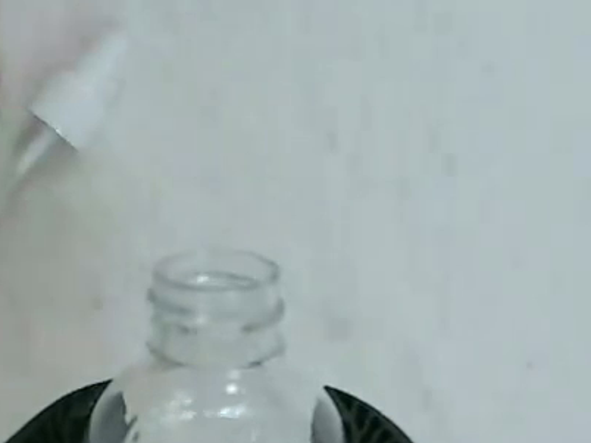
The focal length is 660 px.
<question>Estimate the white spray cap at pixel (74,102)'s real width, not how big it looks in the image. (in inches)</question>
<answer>The real width of the white spray cap at pixel (74,102) is roughly 0.7 in.</answer>
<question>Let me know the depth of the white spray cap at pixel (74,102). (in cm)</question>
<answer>The range from the camera to the white spray cap at pixel (74,102) is 21.5 cm.</answer>
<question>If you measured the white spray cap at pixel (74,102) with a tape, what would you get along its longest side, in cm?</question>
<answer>The overall length of the white spray cap at pixel (74,102) works out to 4.0 cm.</answer>
